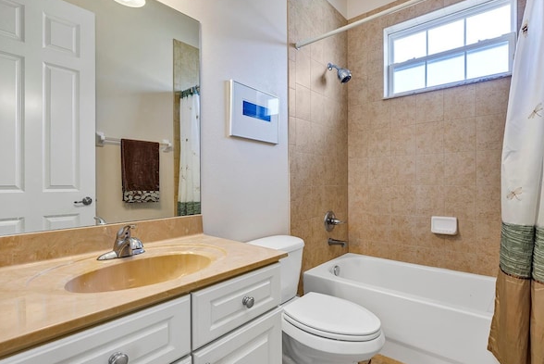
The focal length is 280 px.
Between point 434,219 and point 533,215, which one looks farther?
point 434,219

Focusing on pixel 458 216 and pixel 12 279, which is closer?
pixel 12 279

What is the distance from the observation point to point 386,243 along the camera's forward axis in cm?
233

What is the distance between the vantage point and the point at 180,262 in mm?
1022

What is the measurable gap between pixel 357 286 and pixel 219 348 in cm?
122

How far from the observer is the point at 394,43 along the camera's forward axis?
7.85 feet

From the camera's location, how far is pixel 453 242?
2.03 meters

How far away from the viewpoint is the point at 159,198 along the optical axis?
120 centimetres

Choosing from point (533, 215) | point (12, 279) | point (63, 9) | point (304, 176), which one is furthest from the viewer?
point (304, 176)

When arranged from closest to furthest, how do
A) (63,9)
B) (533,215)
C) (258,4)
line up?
(63,9) < (533,215) < (258,4)

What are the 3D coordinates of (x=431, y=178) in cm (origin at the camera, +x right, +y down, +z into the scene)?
(122, -3, 211)

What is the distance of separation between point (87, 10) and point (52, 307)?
3.22 feet

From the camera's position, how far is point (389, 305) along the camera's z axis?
1647mm

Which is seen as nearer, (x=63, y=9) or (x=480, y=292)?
(x=63, y=9)

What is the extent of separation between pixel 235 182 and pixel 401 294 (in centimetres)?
118

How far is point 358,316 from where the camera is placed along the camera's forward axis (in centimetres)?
133

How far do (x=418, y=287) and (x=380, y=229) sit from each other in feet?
1.69

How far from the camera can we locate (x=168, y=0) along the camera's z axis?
47.9 inches

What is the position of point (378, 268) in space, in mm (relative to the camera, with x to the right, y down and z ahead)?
(876, 705, 2263)

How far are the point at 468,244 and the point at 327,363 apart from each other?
1386 mm

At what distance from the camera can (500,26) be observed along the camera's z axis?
6.37ft

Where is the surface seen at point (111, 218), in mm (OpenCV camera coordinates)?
(-594, 134, 1047)

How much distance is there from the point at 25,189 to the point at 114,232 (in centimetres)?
29
